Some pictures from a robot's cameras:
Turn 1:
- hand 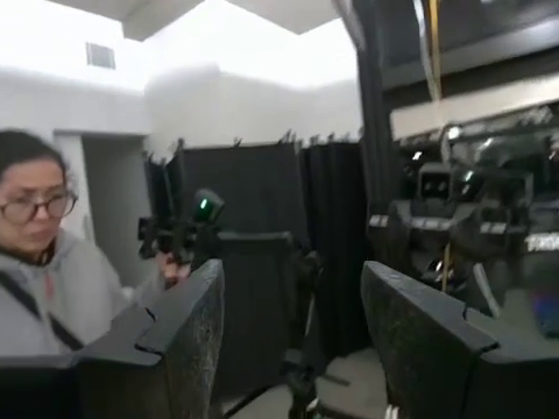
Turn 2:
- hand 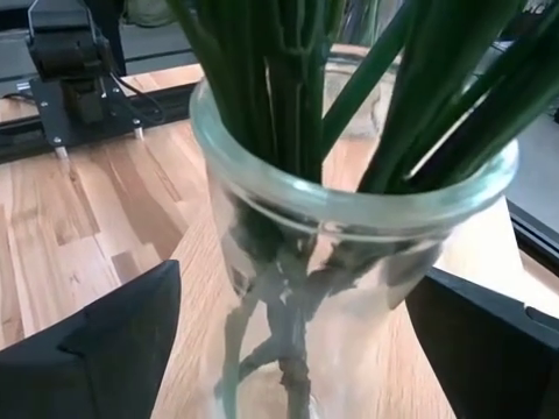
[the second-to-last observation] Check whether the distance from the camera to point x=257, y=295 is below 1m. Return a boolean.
False
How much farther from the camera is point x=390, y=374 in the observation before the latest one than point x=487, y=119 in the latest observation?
0.03m
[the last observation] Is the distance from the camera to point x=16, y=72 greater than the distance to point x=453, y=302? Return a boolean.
True
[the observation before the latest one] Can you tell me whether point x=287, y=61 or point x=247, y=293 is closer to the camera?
Point x=247, y=293
